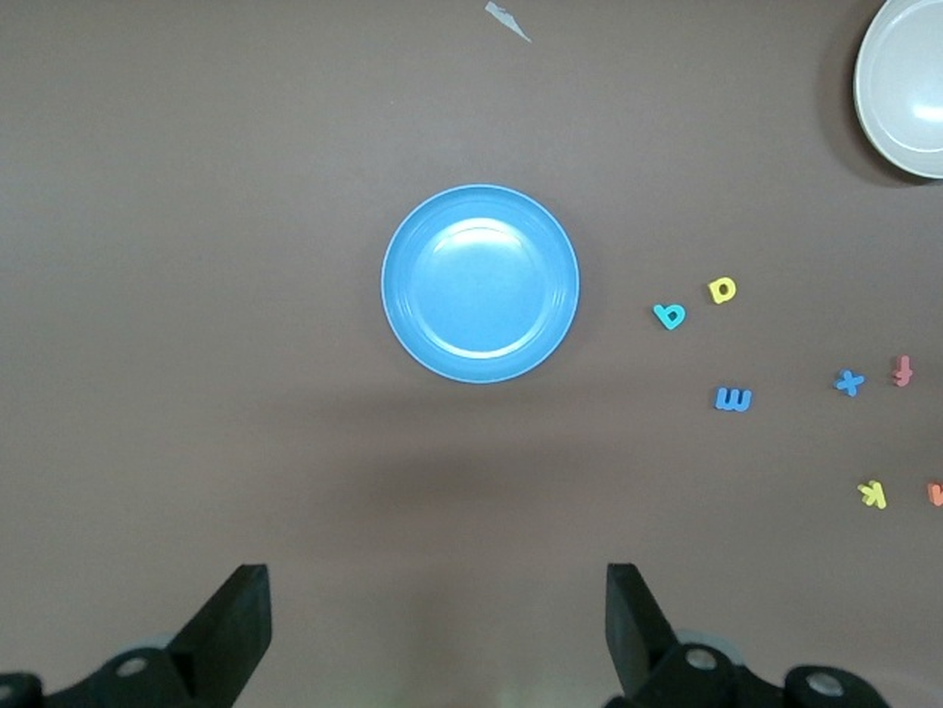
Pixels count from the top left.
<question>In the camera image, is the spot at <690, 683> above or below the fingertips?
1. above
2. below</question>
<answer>2</answer>
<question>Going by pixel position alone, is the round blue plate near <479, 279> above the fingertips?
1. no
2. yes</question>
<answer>2</answer>
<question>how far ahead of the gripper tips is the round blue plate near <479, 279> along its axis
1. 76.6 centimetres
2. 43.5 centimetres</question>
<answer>2</answer>
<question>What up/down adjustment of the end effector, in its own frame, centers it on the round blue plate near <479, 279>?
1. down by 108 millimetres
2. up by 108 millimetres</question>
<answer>2</answer>
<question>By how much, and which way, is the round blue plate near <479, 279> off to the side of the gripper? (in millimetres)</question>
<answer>right by 13 millimetres</answer>
